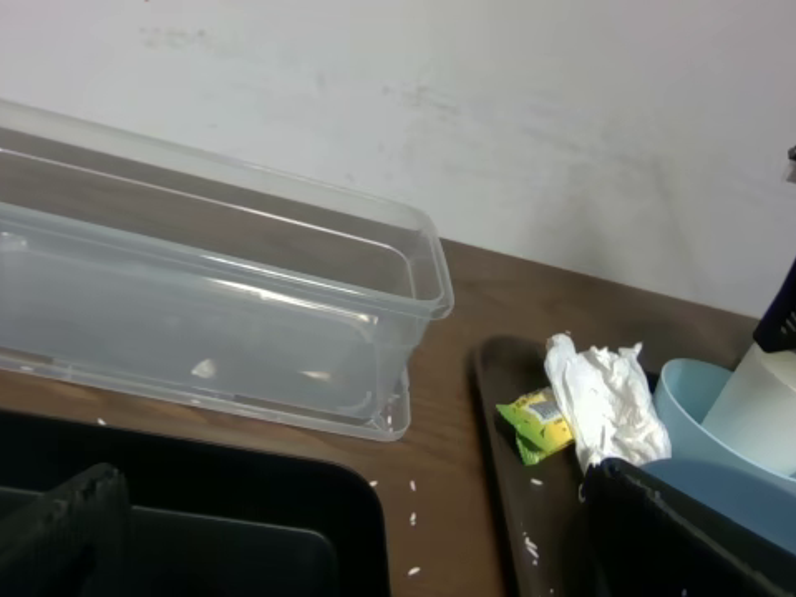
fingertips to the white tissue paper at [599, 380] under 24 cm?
No.
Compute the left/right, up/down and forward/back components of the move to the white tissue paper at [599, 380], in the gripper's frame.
16.9 cm to the right, 13.9 cm down, 23.6 cm forward.
